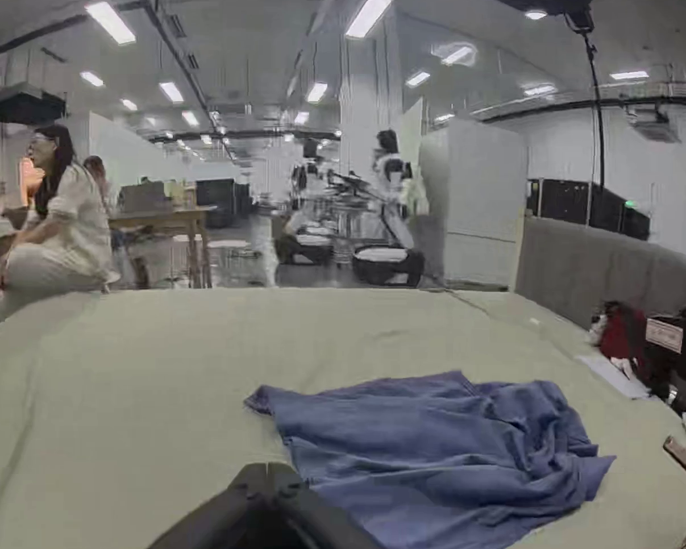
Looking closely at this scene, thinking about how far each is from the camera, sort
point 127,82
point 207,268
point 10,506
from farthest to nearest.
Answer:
1. point 127,82
2. point 207,268
3. point 10,506

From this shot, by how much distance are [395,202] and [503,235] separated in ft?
4.253

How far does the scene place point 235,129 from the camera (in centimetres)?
722.8

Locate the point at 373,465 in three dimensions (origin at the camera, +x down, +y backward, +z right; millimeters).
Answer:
(224, -344, 47)

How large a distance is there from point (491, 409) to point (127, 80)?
825.0 centimetres

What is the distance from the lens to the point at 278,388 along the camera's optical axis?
1.620 ft

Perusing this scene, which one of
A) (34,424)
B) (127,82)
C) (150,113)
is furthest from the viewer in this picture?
(150,113)

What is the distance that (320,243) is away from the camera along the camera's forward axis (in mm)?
3832

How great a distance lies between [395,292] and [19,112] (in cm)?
727.5

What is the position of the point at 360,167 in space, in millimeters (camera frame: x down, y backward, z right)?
(-1984, -5907, 383)

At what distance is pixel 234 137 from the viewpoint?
23.764 feet

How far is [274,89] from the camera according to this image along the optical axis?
280.87 inches

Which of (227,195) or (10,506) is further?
(227,195)

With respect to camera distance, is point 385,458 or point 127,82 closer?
point 385,458

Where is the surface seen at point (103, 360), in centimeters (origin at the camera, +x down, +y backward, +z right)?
(16.0, -50.1, -46.9)

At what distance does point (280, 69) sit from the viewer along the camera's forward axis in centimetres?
672.5

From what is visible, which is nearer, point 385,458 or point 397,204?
point 385,458

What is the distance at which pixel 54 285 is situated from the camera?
884mm

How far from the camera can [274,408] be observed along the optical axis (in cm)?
43.1

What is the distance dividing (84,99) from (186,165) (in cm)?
297.3

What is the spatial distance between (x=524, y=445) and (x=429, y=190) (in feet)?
11.718

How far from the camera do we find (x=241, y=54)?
6208 millimetres

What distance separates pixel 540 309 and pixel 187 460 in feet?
4.166
